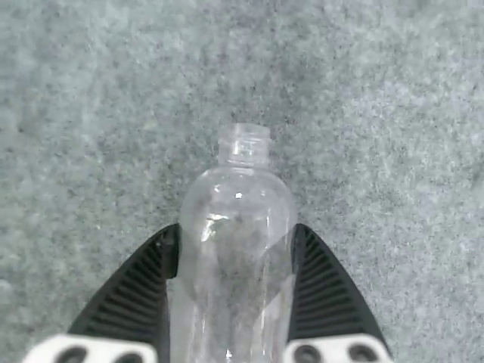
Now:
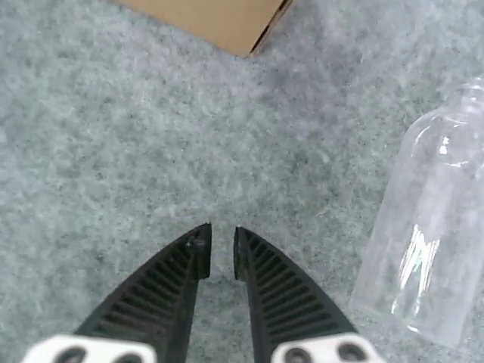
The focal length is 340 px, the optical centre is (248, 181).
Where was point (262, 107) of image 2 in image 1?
out of view
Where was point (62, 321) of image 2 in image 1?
out of view
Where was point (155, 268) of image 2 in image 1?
on the gripper
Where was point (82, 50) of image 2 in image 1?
out of view
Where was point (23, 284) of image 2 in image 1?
out of view
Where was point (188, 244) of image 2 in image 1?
on the gripper
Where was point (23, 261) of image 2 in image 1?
out of view
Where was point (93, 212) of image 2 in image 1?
out of view
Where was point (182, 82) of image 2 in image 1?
out of view
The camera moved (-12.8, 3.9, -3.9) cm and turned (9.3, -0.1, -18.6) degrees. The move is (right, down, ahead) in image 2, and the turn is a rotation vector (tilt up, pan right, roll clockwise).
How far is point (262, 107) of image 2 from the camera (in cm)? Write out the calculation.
In image 1: out of view, so can't triangulate
Depth by eye: about 15.1 cm
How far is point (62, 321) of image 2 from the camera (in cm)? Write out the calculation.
In image 1: out of view, so can't triangulate
Depth by eye: about 12.5 cm
